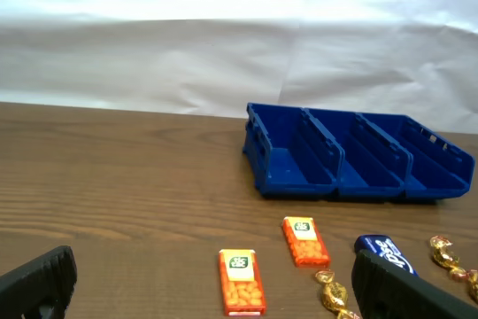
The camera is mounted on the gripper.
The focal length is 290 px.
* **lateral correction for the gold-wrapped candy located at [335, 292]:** 12.3 centimetres right
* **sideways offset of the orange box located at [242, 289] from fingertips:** 2.9 centimetres right
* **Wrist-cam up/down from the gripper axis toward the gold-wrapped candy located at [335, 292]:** Down
